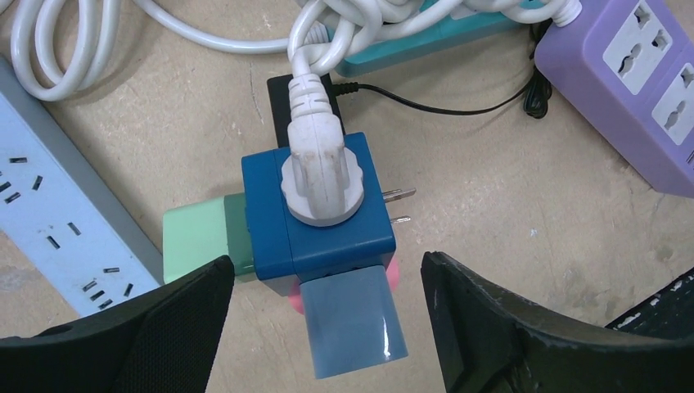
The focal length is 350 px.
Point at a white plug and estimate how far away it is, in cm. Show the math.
Location: (322, 171)
Opposite edges: (289, 96), (338, 223)
Size in the image = √((338 - 289)² + (223 - 96)²) = 136 px
Physical size ≈ 5.1 cm
Distance = focal length × physical size / size in the image = 350 × 5.1 / 136 = 13.1 cm
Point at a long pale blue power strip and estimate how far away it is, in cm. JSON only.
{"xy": [468, 24], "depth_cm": 18.9}
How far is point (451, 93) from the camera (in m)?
0.223
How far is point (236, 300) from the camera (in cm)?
22.4
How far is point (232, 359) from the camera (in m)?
0.229
